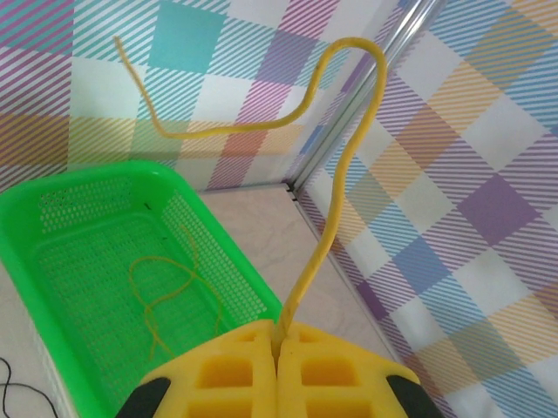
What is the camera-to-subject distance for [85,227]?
53.2 centimetres

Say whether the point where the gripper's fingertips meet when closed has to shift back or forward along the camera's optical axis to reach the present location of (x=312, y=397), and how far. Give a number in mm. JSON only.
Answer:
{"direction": "back", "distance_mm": 34}

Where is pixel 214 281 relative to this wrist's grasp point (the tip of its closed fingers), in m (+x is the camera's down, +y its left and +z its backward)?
(0.079, 0.097, -0.455)

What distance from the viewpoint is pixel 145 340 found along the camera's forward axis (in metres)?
0.470

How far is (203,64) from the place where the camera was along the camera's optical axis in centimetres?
49.0

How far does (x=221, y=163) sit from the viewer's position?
69.3 centimetres

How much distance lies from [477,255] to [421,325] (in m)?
0.188

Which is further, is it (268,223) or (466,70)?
(268,223)

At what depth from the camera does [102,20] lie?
0.381 metres

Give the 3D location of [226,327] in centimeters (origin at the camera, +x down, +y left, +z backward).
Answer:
(18.3, 7.4, -53.1)

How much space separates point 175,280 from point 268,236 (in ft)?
0.741

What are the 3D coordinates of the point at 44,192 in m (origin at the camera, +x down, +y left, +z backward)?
(-0.024, 0.305, -0.451)

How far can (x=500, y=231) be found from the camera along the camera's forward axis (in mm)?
554

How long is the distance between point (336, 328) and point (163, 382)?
2.028ft

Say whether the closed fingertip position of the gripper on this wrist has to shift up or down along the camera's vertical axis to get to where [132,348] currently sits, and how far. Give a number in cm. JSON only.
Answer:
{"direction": "down", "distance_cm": 15.1}

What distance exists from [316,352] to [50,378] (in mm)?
449

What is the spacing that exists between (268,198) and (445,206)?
36.2 centimetres

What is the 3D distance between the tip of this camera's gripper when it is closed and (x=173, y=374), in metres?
0.035

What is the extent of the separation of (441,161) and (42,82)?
0.617 metres

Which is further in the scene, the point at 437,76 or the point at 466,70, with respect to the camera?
the point at 437,76

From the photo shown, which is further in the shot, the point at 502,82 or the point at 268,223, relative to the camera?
the point at 268,223

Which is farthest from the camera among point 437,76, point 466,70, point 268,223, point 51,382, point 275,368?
point 268,223

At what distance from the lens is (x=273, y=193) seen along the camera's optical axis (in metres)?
0.799

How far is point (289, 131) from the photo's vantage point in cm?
71.6

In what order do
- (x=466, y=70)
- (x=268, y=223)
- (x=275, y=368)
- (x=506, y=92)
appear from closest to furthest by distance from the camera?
(x=275, y=368), (x=506, y=92), (x=466, y=70), (x=268, y=223)

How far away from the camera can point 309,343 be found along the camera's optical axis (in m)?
0.076

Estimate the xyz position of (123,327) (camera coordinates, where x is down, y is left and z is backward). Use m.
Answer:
(0.162, 0.207, -0.468)
